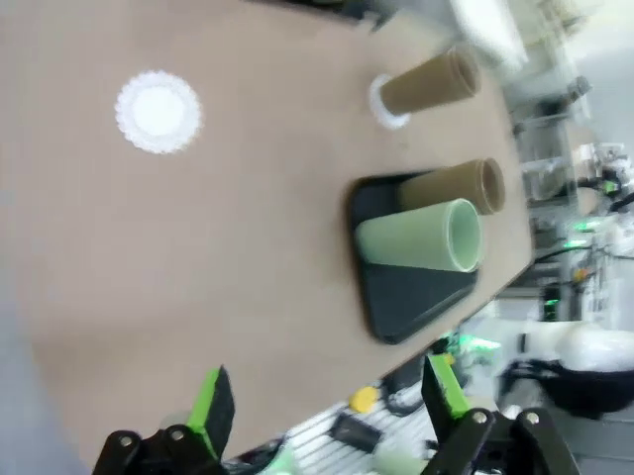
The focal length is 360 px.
Q: Is the bare coaster at <158, 111> farther from the camera than the black tray at <396, 297>, or is it the other way around?
A: black tray
Q: Is the mint green cup at <415, 238> farther from the camera than pixel <163, 375>, or is it the other way around?
A: mint green cup at <415, 238>
Q: Is pixel <306, 159> farther from the camera than pixel <510, 456>, or is it the other way around?
A: pixel <306, 159>
